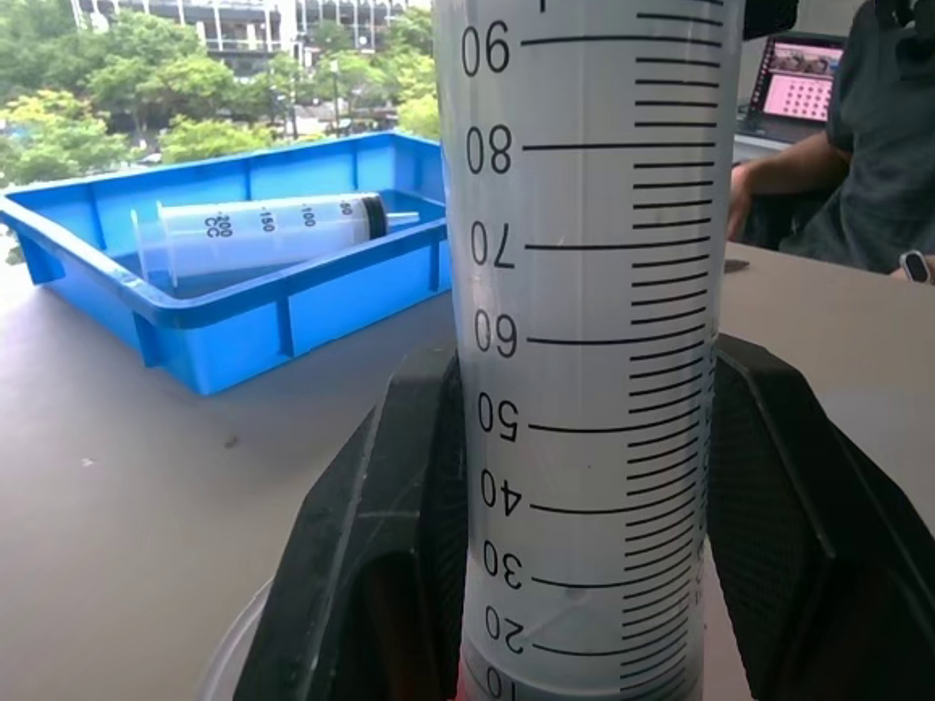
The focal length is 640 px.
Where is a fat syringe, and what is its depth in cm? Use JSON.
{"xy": [267, 233], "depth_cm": 39.3}
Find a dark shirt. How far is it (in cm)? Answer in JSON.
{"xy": [905, 170], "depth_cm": 85.0}
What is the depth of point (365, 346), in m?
0.351
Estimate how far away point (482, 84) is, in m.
0.066
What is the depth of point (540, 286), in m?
0.069
